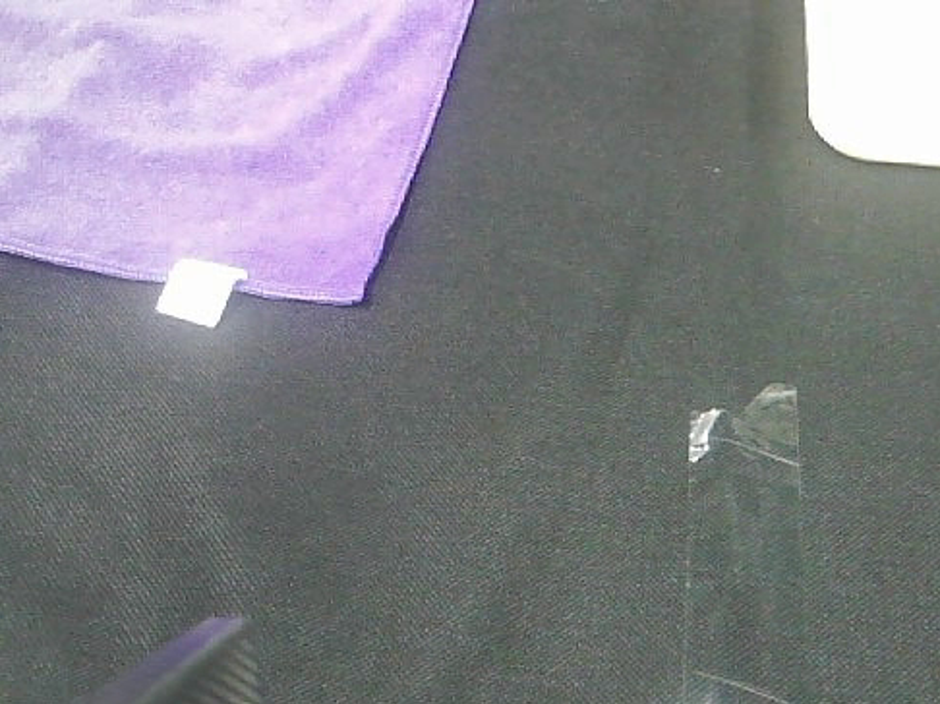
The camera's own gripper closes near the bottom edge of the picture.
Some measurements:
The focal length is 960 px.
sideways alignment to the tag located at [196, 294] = 17.1 cm to the left
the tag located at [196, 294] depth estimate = 41.2 cm
